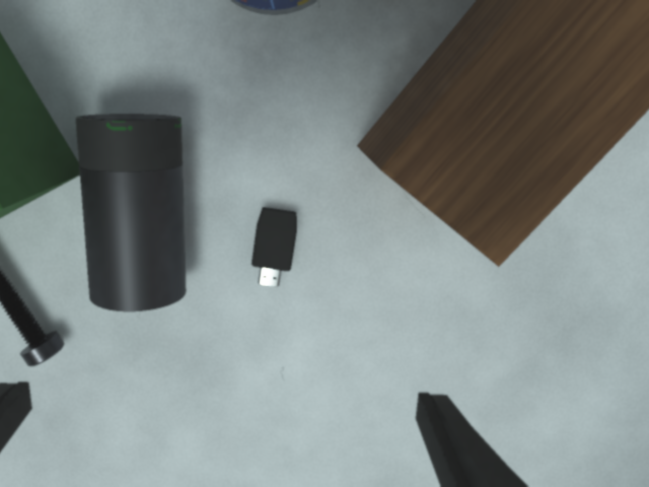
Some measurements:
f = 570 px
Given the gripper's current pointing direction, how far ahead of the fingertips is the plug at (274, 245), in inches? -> Estimated 3.9 in.
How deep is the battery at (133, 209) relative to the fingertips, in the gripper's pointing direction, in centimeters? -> 7.3 cm along the approach axis.
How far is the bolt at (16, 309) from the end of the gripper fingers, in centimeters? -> About 13.0 cm straight-line.
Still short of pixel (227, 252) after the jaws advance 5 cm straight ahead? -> Yes
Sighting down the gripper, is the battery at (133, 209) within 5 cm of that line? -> Yes
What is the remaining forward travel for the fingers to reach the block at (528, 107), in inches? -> The block at (528, 107) is 1.8 in ahead.
